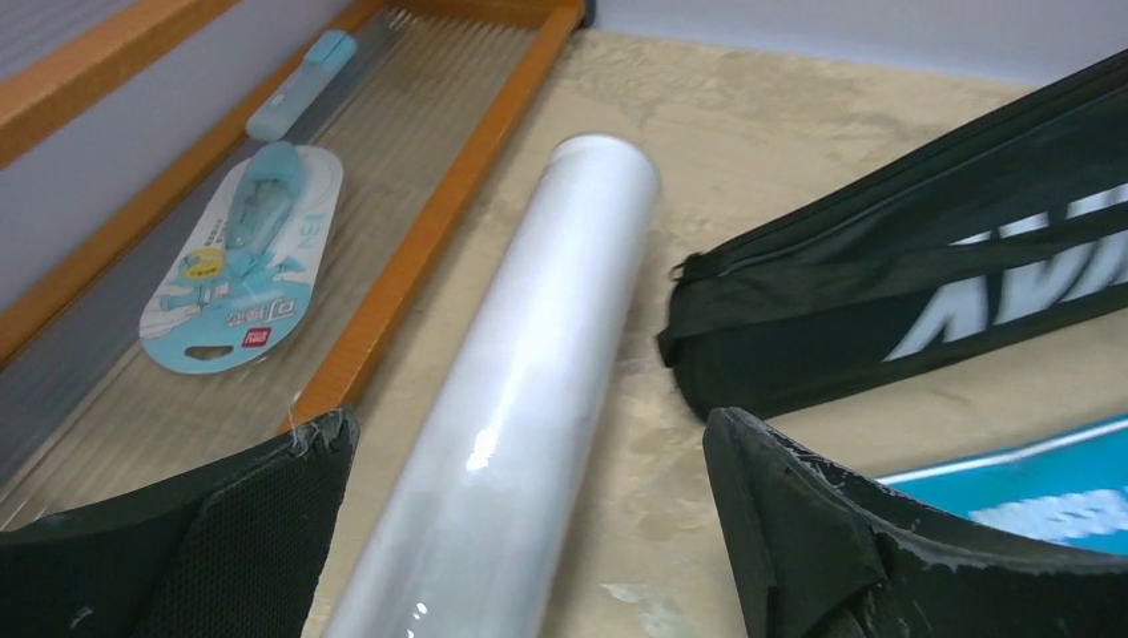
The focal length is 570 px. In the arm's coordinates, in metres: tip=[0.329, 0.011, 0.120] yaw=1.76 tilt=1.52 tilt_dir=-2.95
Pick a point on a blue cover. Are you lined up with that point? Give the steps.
Blue cover: at (1043, 491)
Spot straight below the gripper: (552, 514)
Error right in the picture ~ 0.186 m
Error up in the picture ~ 0.013 m
Picture right, in the arm's axes = (cos(yaw), sin(yaw)) = (cos(1.76), sin(1.76)) = (-0.188, 0.982)
Picture up, in the arm's axes = (-sin(yaw), cos(yaw)) = (-0.982, -0.188)
Move = error right * picture right + error up * picture up = 0.186 * (-0.188, 0.982) + 0.013 * (-0.982, -0.188) = (-0.048, 0.180) m
New position = tip + move = (0.329, 0.011) + (-0.048, 0.180) = (0.281, 0.191) m
Length of the move = sqrt((-0.048)**2 + 0.180**2) = 0.186 m
Lined up (within 0.02 m)? 0.186 >= 0.02, so no
